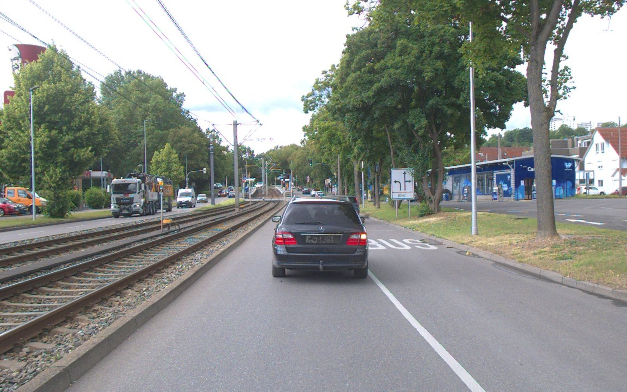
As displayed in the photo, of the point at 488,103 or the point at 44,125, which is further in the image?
the point at 44,125

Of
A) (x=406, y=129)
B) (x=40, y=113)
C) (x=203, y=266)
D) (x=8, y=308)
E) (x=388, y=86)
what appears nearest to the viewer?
(x=8, y=308)

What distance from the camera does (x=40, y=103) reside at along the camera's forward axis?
41.3 meters

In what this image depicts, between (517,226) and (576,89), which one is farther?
(517,226)

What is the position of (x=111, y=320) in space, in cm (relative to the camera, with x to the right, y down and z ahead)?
(-224, 132, 673)

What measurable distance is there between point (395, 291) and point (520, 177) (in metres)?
55.5

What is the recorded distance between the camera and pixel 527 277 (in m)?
11.5

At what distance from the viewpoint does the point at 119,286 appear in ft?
30.3

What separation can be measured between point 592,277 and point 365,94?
20.0 m

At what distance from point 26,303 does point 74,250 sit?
338 inches

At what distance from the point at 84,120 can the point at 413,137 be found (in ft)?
76.2

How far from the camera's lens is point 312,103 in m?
66.0

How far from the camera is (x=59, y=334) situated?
6.37 metres

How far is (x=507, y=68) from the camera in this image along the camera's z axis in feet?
99.6

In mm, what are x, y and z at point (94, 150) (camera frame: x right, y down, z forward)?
(-16604, -3275, 45880)

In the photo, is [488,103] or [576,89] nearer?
[576,89]

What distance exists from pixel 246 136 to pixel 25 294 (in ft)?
140

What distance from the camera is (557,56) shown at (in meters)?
15.7

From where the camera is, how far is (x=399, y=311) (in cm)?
827

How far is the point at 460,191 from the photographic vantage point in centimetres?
7547

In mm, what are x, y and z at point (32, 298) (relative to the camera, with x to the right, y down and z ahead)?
(-4134, 1437, 8924)

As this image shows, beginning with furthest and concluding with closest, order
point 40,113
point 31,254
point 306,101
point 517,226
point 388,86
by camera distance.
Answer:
point 306,101
point 40,113
point 388,86
point 517,226
point 31,254

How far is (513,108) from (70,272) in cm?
2727
